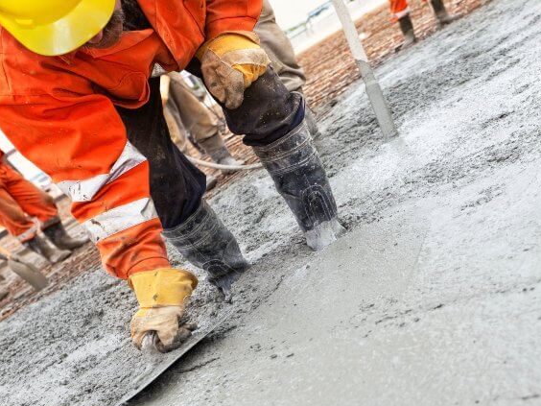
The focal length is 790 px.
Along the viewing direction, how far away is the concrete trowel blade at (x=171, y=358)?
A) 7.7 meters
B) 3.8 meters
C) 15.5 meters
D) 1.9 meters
D) 1.9 meters

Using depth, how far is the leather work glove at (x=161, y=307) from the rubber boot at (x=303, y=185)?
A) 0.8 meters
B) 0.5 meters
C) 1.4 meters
B) 0.5 meters

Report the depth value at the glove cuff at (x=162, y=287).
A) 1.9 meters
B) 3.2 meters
A) 1.9 meters

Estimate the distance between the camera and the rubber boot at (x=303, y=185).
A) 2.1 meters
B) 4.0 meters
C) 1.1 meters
A) 2.1 meters

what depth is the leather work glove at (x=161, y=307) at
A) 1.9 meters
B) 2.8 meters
A) 1.9 meters

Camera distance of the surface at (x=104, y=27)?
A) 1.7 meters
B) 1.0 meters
A) 1.7 meters

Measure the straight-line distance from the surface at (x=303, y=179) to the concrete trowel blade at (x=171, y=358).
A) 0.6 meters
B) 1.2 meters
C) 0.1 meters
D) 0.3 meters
A) 0.6 meters

